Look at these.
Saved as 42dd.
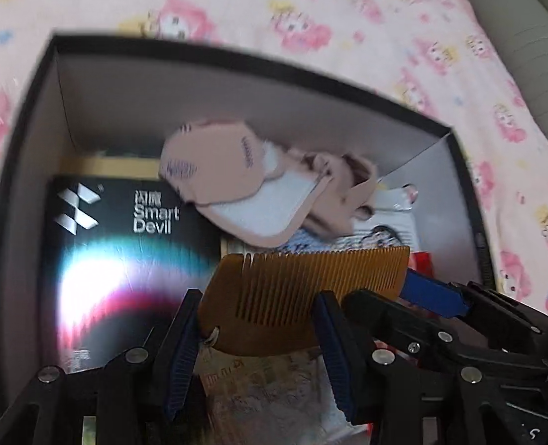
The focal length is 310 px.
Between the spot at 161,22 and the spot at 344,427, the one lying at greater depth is the spot at 161,22.
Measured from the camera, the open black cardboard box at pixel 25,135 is 9.3 cm away.
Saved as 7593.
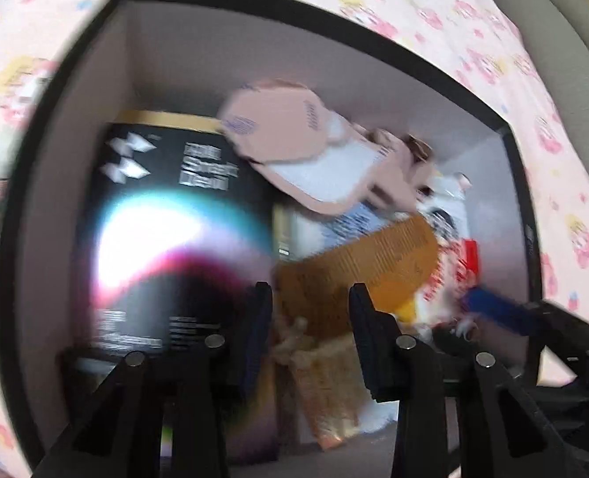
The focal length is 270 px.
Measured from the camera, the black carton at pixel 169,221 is 12.4 cm away.
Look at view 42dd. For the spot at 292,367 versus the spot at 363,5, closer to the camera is the spot at 292,367.
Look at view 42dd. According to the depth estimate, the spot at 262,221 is 17.3 cm from the camera.
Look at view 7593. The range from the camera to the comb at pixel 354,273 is 14.1 cm.
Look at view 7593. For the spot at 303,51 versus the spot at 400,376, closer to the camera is the spot at 400,376.
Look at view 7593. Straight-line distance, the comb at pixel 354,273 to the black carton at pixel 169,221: 9.9 cm.
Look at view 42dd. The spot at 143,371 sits 7.0 cm from the camera.
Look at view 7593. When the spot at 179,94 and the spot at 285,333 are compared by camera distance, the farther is the spot at 179,94.
